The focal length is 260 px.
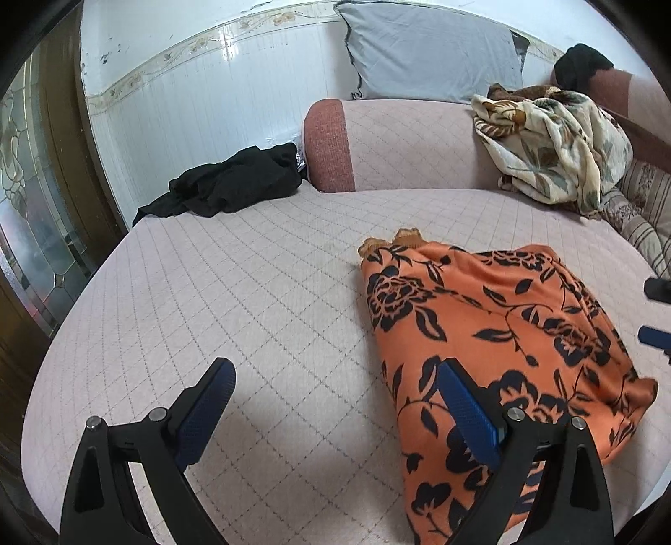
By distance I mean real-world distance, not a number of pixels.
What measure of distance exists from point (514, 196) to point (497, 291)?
40.0cm

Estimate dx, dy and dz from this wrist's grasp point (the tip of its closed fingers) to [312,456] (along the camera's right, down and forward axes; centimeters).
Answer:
(-1.5, 7.9, 1.8)

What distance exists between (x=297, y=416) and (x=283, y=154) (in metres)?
0.493

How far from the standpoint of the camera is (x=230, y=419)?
171 millimetres

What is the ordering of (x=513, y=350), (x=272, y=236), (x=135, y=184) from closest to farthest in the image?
(x=513, y=350)
(x=272, y=236)
(x=135, y=184)

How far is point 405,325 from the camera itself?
0.554 feet

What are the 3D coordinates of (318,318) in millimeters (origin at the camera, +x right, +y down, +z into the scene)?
(-15, 28, 245)

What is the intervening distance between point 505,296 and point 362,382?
15.0 cm

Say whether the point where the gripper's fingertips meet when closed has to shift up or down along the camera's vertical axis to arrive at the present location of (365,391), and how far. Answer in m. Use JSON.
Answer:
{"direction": "down", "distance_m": 0.043}

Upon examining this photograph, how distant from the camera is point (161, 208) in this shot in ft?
1.711

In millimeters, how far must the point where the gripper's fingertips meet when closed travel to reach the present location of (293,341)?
104

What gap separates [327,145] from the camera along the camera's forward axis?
48.9 centimetres

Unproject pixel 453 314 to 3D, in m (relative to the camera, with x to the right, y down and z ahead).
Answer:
(0.079, 0.017, 0.159)

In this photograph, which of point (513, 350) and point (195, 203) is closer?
point (513, 350)

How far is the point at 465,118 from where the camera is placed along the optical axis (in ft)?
1.451

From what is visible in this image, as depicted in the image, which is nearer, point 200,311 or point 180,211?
point 200,311

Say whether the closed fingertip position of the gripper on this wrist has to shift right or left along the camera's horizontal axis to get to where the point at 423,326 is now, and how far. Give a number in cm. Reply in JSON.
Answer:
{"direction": "right", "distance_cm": 5.8}

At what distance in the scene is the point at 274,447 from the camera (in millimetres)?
154

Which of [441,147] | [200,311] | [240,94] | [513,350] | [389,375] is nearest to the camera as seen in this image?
[513,350]

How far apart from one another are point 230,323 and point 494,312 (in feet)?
0.791

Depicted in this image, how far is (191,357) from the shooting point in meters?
0.218

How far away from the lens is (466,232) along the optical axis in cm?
33.5

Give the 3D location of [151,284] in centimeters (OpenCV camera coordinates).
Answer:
(-27.7, -0.6, 32.0)

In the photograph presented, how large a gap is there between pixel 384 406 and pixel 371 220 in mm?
283

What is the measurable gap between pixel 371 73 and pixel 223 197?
1.605 feet

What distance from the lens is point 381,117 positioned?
46.4 centimetres

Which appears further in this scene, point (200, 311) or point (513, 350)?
point (200, 311)
